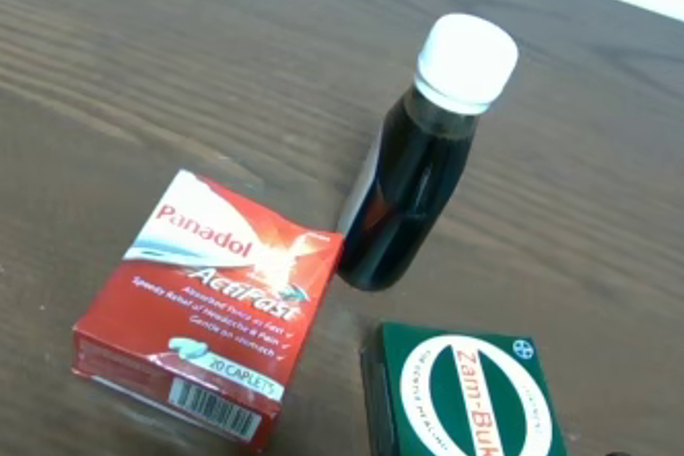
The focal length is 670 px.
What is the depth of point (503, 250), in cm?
32.4
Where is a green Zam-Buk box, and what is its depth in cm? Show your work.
Pixel: (468, 450)
Edge pixels: (369, 420), (557, 420)
Size in pixels = 557 - 369 = 188 px
True size ≈ 6.6 cm
Depth = focal length × true size / size in pixels = 670 × 6.6 / 188 = 23.5 cm
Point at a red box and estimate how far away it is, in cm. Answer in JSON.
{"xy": [194, 327], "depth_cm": 22.3}
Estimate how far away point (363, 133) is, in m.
0.359
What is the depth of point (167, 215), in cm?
25.1
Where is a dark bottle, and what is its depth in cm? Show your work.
Pixel: (413, 164)
Edge pixels: (354, 286), (484, 21)
Size in pixels = √((484 - 354)² + (286 - 21)²) = 295 px
True size ≈ 11.4 cm
Depth = focal length × true size / size in pixels = 670 × 11.4 / 295 = 25.9 cm
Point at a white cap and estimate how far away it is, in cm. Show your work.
Pixel: (468, 52)
Edge pixels: (443, 107), (486, 21)
Size in pixels = √((486 - 443)² + (107 - 21)²) = 96 px
True size ≈ 3.4 cm
Depth = focal length × true size / size in pixels = 670 × 3.4 / 96 = 23.7 cm
